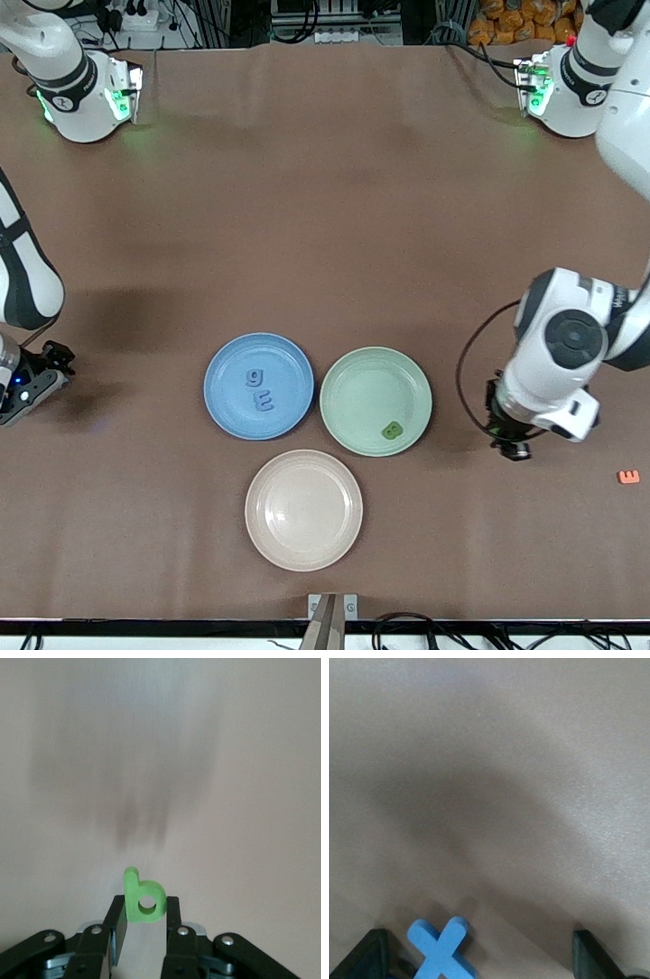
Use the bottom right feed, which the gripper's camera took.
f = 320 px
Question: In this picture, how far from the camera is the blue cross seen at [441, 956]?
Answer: approx. 5.3 inches

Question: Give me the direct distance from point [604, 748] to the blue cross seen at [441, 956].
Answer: approx. 4.4 inches

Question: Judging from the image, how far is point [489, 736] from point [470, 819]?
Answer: approx. 1.4 inches

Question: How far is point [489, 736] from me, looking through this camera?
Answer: approx. 5.2 inches

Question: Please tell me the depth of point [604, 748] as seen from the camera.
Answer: approx. 5.1 inches

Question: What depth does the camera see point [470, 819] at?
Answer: approx. 5.3 inches

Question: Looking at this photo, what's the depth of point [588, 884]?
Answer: approx. 5.3 inches

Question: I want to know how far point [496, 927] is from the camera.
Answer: approx. 5.5 inches

